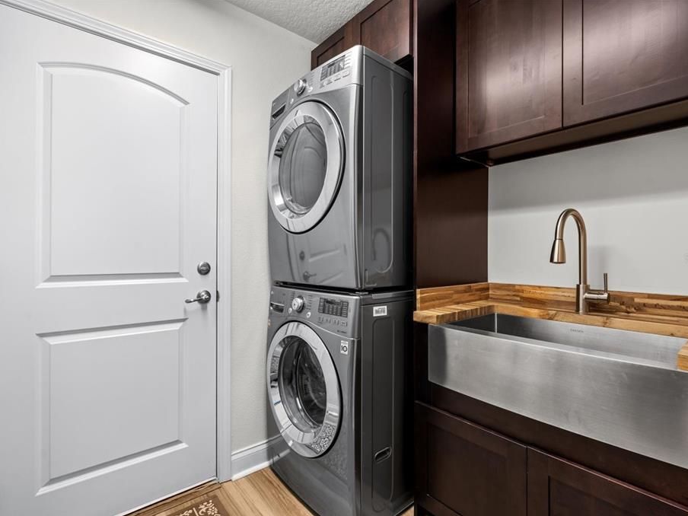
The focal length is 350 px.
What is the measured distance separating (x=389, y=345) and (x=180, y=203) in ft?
3.95

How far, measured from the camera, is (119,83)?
156 cm

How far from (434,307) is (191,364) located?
4.00ft

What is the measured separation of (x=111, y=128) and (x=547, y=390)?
6.44 feet

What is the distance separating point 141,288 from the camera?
5.30ft

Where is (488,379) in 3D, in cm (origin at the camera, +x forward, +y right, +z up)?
(124, 50, -42)

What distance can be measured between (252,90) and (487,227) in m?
1.51

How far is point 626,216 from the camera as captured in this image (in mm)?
1495

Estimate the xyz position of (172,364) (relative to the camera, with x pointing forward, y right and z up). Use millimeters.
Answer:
(1706, -833, -515)

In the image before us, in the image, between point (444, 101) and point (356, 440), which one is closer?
point (356, 440)

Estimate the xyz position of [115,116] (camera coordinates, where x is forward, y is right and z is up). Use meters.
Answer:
(1.54, -1.01, 0.62)

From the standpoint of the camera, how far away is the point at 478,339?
49.7 inches

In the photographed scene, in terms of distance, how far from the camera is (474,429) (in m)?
1.29

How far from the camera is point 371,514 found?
1.43m

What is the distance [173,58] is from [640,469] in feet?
7.66

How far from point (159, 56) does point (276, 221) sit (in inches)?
37.0

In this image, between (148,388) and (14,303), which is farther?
(148,388)

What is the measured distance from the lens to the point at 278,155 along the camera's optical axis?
1.82 meters

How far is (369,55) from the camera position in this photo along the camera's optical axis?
1438 mm

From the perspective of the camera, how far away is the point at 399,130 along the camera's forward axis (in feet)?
5.13
